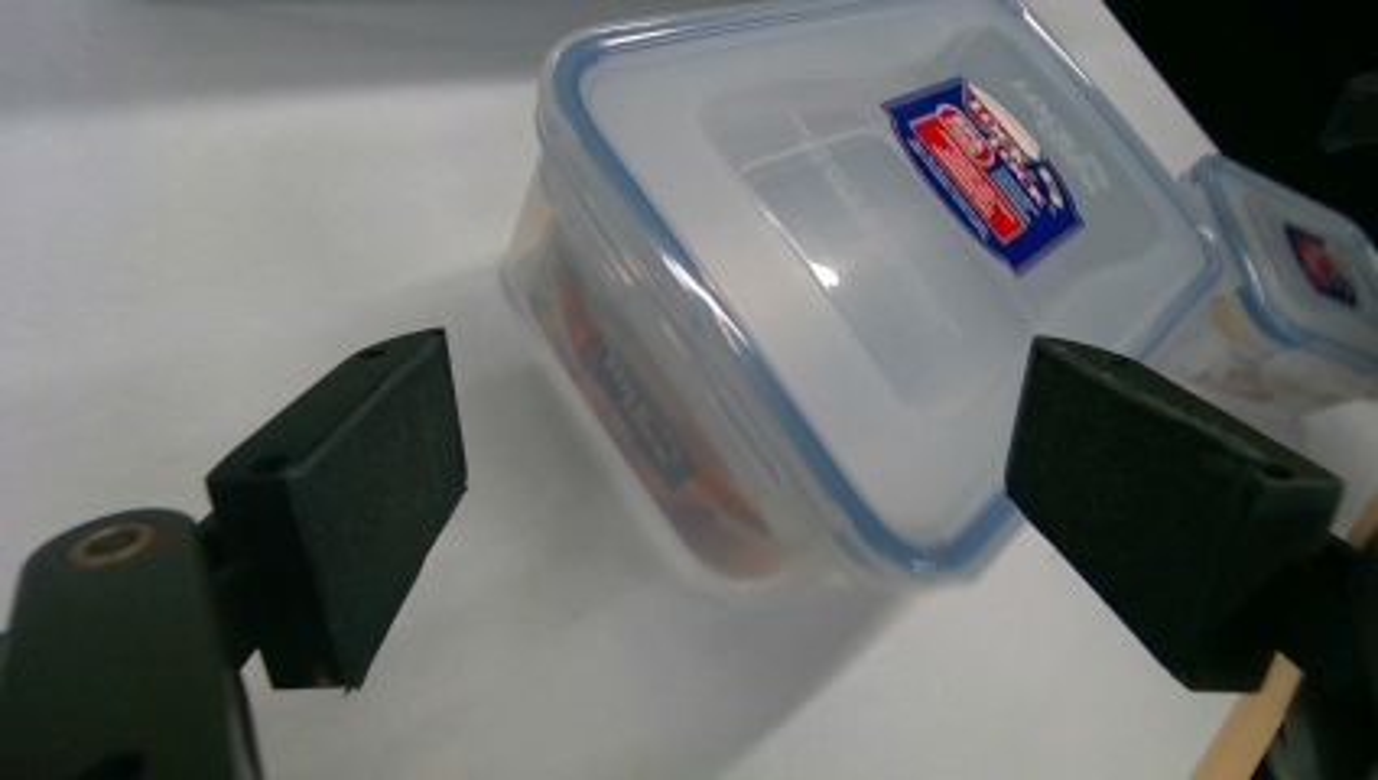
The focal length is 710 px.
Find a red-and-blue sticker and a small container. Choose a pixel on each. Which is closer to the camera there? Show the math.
Red-and-blue sticker: pixel (979, 157), depth ~ 17.3 cm
Small container: pixel (853, 196), depth ~ 14.7 cm
Comparison: 14.7 < 17.3
Closer: small container
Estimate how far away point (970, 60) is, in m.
0.19
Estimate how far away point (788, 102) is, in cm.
15.1
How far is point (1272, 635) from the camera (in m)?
0.07
